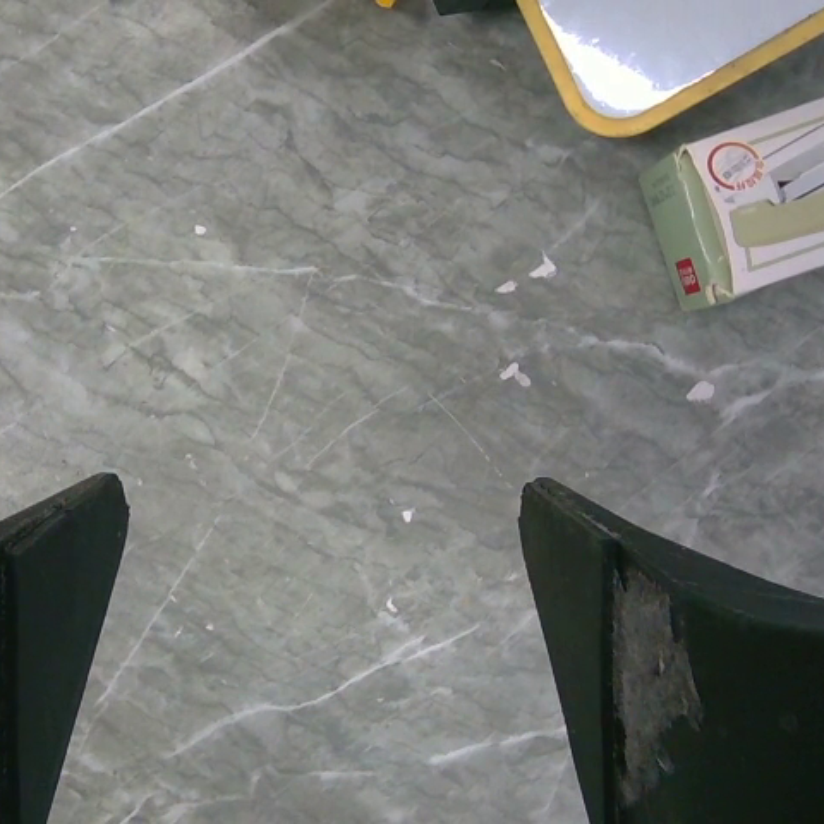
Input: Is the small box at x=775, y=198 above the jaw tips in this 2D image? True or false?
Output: True
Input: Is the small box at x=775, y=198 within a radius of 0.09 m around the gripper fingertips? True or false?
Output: False
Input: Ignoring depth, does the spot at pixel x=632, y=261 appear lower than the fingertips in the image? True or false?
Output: False
